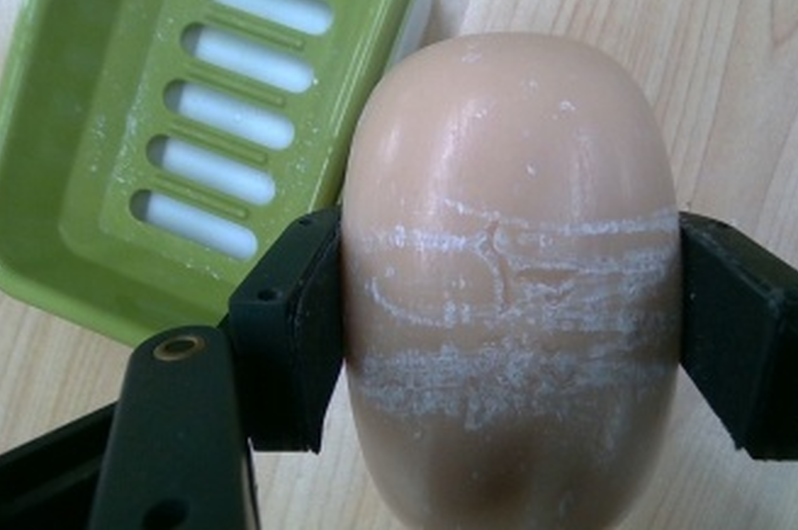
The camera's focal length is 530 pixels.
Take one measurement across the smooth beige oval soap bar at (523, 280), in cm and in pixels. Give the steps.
True span: about 4.9 cm
Opposite edges: (344, 280), (680, 280)
Span in pixels = 680 - 344 = 336 px
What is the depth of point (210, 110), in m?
0.16
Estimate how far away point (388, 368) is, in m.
0.07
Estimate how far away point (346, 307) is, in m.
0.08
